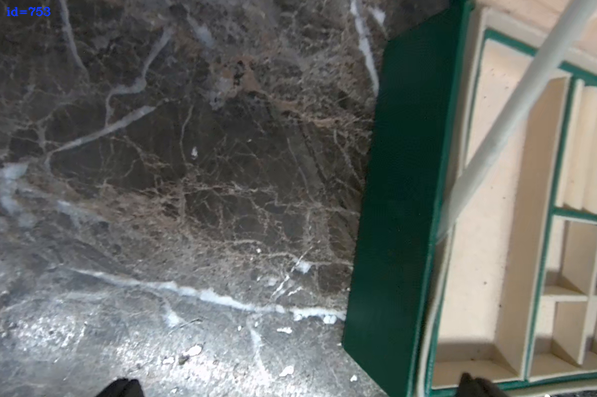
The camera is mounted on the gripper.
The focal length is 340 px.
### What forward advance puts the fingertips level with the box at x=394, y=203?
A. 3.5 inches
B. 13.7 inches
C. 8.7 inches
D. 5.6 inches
A. 3.5 inches

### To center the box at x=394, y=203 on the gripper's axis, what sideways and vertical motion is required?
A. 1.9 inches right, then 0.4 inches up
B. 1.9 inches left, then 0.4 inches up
A. 1.9 inches right, then 0.4 inches up

